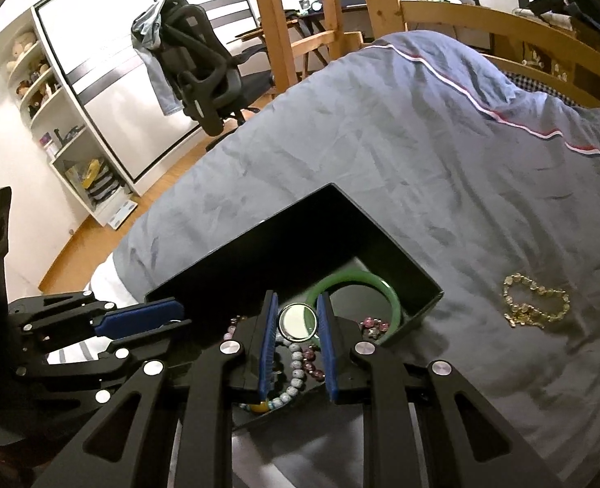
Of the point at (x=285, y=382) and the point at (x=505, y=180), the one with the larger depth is the point at (x=505, y=180).
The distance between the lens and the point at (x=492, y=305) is 158 mm.
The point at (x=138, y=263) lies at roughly 222 mm from the camera.
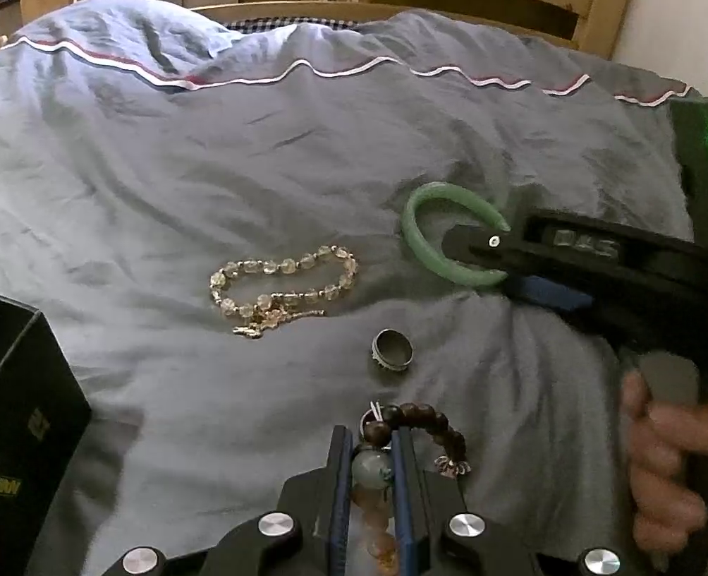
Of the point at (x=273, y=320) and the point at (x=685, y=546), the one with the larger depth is the point at (x=273, y=320).
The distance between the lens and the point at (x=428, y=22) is 501 mm.
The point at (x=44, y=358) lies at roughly 126 mm from the camera.
